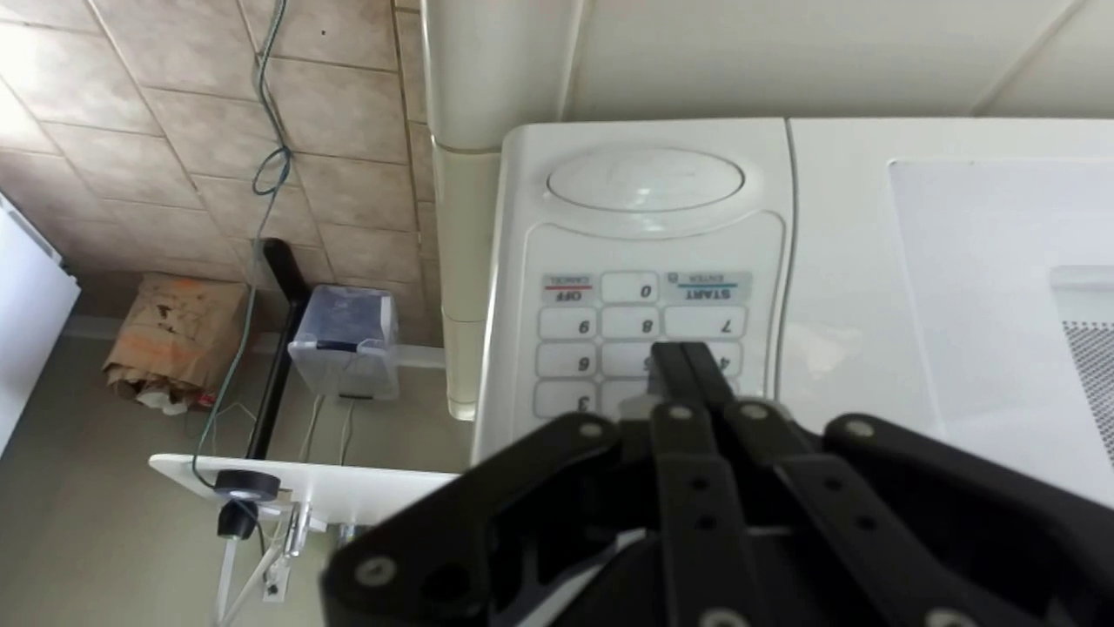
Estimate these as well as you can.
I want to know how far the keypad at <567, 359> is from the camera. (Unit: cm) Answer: It's roughly 18.5 centimeters from the lens.
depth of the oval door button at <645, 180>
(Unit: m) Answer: I'd say 0.209 meters.
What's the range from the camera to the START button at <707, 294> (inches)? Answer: I'd estimate 7.5 inches.
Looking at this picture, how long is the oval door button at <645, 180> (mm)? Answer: Somewhere around 64 millimeters.
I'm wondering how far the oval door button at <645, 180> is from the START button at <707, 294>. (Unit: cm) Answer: My estimate is 4.5 centimeters.
